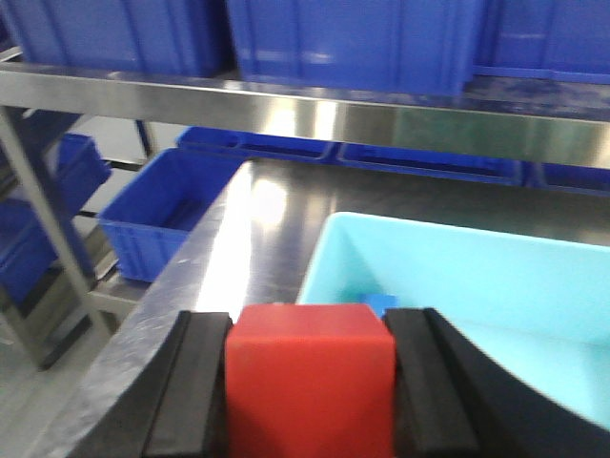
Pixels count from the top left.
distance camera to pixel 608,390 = 37.6 cm
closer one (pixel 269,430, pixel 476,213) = pixel 269,430
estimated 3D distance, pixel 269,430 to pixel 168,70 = 67.5 cm
